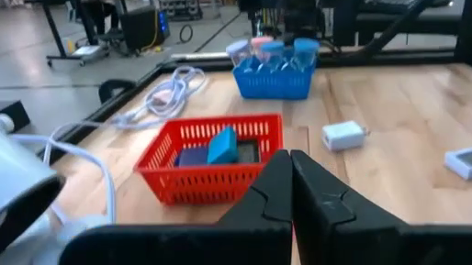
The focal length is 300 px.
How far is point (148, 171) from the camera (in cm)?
29.5
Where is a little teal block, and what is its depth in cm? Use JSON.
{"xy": [222, 149], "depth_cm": 33.4}
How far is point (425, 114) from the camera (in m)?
0.473
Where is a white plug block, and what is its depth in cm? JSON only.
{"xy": [342, 135], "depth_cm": 39.5}
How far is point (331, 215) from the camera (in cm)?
6.3
